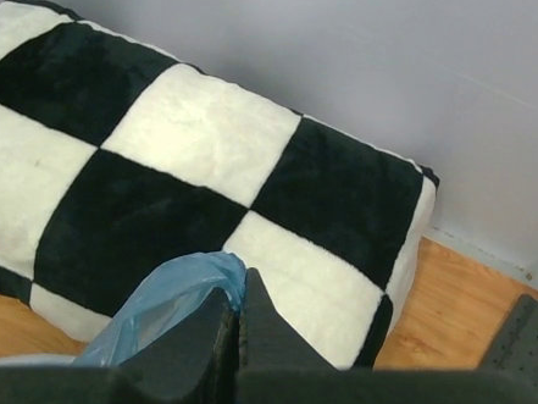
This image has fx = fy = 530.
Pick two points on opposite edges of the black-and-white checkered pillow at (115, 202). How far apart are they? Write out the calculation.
Physical size ≈ 29.6 cm
Endpoints: (62, 328), (176, 60)
Apparent size = √((176 − 62)² + (328 − 60)²) = 291 px
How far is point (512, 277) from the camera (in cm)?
69.5
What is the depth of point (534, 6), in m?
0.451
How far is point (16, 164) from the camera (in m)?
0.473
